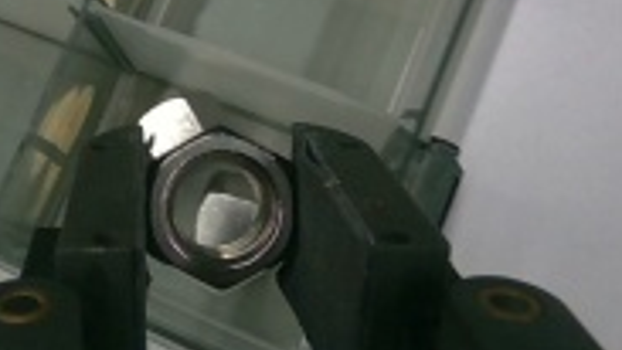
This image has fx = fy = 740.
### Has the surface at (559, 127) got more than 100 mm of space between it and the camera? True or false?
True.

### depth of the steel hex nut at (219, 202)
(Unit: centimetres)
9.4 cm.

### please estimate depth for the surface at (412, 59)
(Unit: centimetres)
17.2 cm.

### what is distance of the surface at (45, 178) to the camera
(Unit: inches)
5.7 in.

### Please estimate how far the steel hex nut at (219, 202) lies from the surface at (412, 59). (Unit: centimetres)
9.0 cm.

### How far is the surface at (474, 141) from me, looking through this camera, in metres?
0.171 m.

